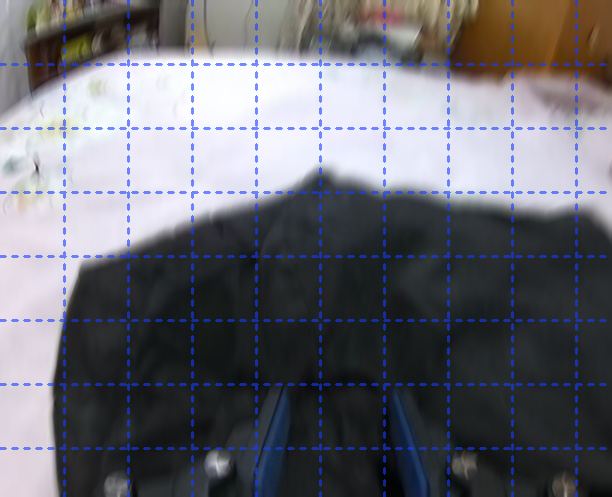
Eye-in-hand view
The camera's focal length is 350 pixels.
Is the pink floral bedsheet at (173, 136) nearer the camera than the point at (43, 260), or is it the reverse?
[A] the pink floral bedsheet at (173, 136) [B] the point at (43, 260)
[B]
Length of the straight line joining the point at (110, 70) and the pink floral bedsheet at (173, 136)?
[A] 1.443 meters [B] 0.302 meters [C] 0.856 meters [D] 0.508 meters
[D]
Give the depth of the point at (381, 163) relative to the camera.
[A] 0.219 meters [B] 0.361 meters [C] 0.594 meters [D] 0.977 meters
[B]
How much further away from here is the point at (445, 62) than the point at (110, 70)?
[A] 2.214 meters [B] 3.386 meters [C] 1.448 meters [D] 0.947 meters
[D]
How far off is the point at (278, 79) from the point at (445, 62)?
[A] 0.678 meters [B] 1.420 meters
[B]
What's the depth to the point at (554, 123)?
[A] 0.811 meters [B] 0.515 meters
[A]
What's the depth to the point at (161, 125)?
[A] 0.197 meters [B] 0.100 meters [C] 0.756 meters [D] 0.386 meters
[D]
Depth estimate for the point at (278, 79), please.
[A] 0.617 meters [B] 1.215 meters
[A]
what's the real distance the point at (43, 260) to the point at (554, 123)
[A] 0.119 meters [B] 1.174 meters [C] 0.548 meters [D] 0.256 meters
[B]
